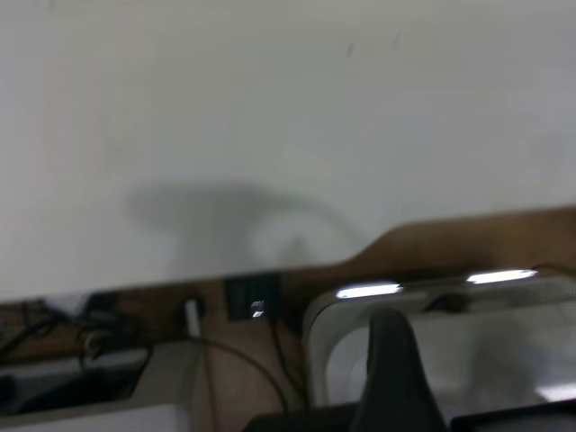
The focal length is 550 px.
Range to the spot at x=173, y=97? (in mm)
393mm.
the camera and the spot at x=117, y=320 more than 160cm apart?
No.
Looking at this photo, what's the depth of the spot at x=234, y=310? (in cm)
131.3cm.
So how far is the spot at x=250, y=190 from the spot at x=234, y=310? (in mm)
947mm.
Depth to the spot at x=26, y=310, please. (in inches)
49.4in.
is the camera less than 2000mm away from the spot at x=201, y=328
Yes.
